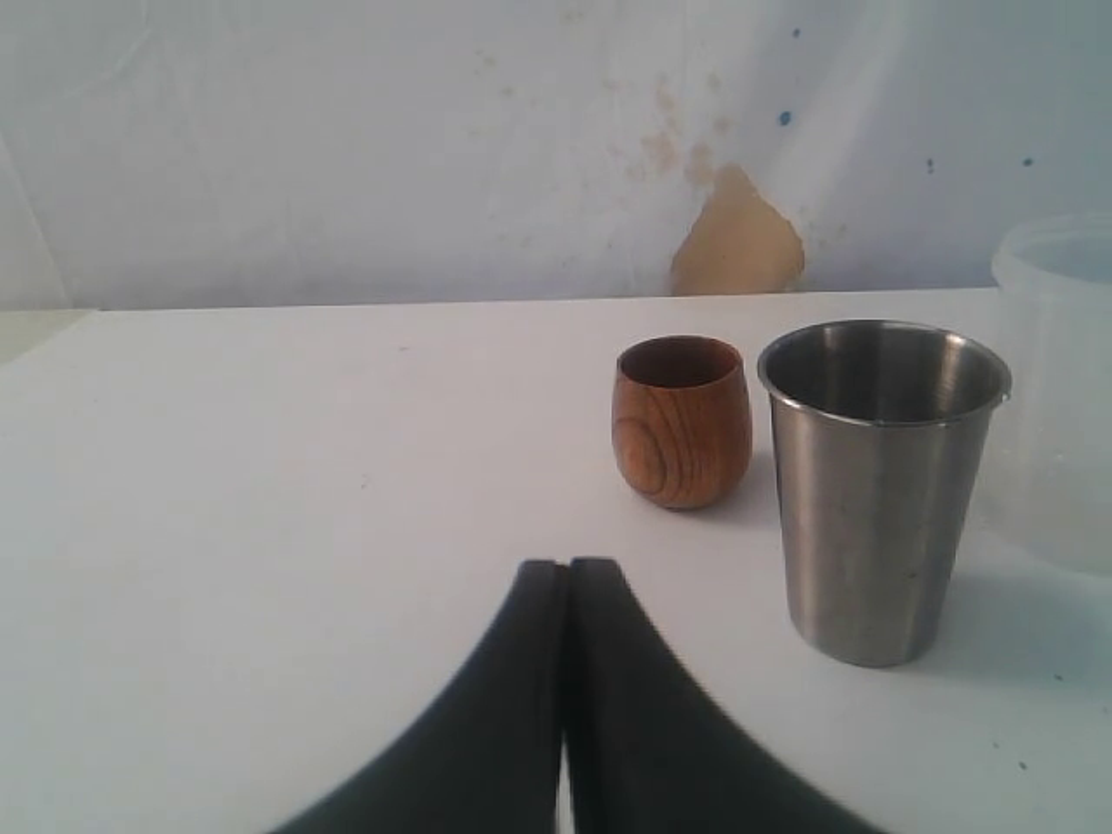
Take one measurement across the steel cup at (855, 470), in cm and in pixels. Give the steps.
True size ≈ 13.9 cm
Edges: (803, 639), (901, 322)
Apparent size = √((901 − 803)² + (639 − 322)²) = 332 px
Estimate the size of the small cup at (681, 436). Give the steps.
True size ≈ 9.3 cm
Edges: (681, 336), (681, 509)
Apparent size = 509 − 336 = 173 px
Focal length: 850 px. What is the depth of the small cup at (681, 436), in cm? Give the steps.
Depth = focal length × true size / apparent size = 850 × 9.3 / 173 = 45.7 cm
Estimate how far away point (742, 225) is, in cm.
71.6
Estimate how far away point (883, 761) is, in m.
0.312
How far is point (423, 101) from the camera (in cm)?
70.1
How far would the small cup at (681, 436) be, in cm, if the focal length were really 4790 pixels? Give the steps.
Depth = focal length × true size / apparent size = 4790 × 9.3 / 173 = 257.5 cm
